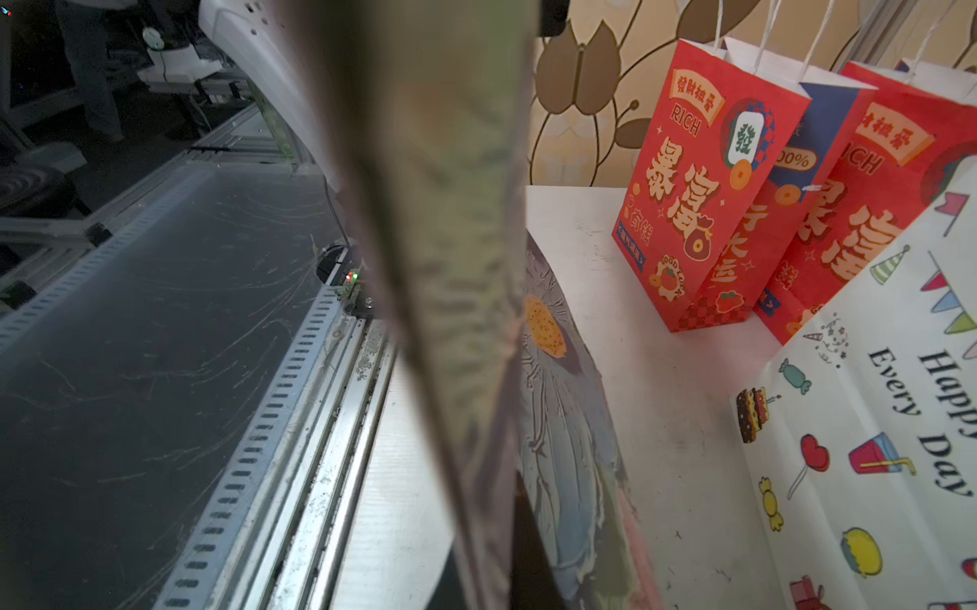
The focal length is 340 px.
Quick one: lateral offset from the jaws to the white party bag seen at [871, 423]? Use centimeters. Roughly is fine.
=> Right by 23 centimeters.
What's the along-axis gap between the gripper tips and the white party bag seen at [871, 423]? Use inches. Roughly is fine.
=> About 4 inches.
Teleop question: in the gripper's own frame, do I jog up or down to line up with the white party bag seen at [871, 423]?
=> Down.
